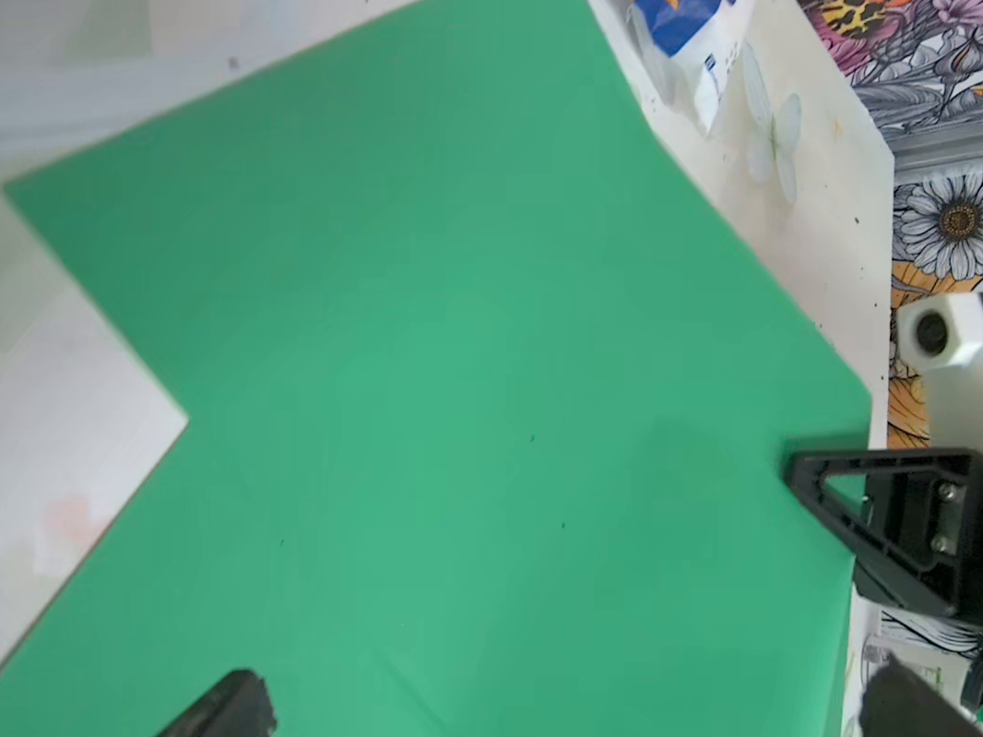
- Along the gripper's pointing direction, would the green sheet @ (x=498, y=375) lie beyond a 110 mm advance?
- Yes.
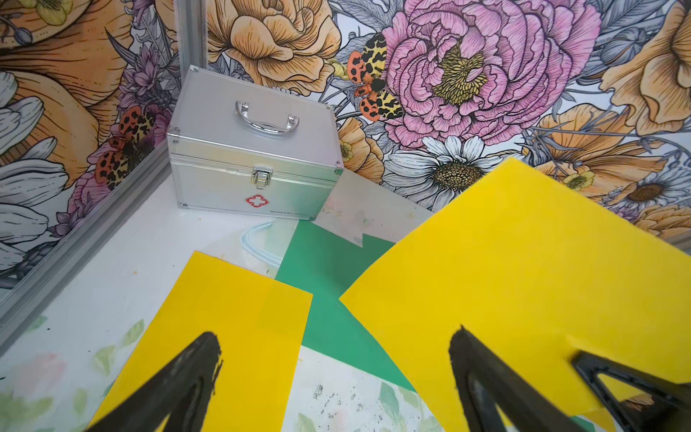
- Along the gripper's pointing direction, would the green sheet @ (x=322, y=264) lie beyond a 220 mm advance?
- Yes.
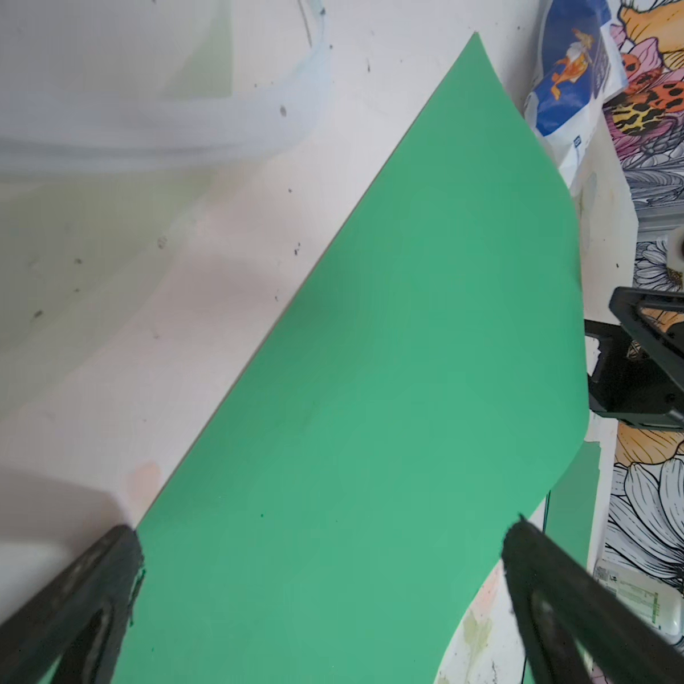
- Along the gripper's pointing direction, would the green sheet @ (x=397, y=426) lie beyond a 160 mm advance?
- No.
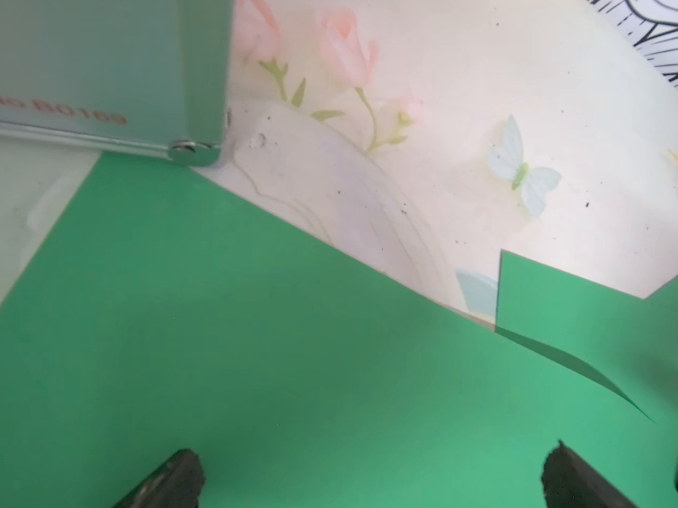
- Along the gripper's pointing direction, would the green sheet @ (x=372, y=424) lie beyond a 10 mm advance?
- Yes.
